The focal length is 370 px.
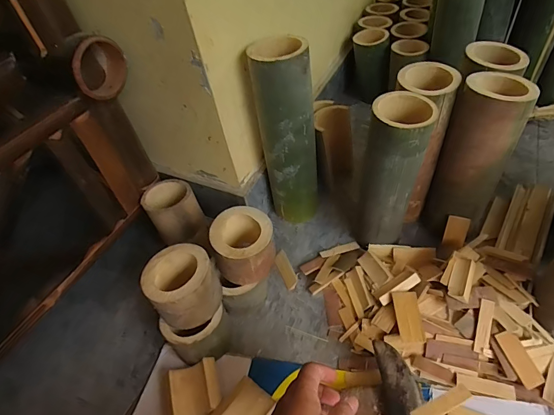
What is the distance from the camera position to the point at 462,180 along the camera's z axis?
54.8 centimetres

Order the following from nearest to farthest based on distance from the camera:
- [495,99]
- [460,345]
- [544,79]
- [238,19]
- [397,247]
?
[495,99], [460,345], [238,19], [397,247], [544,79]

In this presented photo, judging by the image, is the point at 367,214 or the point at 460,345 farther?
the point at 367,214

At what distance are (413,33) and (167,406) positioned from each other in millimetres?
931

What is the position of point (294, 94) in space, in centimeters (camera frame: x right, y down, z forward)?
(2.7, -16.6, 54.2)

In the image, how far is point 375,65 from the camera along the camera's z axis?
0.89 m

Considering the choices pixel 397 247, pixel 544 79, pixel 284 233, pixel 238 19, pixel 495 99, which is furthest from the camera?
pixel 544 79

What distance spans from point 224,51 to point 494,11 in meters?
0.60

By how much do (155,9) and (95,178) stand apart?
26.7cm

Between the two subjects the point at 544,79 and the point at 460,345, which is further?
the point at 544,79

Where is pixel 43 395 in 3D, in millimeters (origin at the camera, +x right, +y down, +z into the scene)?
(-349, 283, 582)

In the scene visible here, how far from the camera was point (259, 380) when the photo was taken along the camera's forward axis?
544 millimetres

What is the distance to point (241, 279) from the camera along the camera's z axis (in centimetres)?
55.7

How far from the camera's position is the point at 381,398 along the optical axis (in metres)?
0.46

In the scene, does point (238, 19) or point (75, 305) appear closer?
point (238, 19)

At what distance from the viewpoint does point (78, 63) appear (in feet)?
1.57

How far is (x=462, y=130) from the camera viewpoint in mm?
516

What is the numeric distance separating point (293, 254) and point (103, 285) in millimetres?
349

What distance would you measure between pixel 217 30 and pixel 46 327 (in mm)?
548

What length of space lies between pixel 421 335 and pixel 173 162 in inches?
20.53

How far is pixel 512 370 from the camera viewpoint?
1.561 feet

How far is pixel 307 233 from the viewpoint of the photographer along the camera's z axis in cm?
71.1

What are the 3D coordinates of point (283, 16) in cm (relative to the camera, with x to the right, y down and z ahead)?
(1.4, -37.2, 71.7)
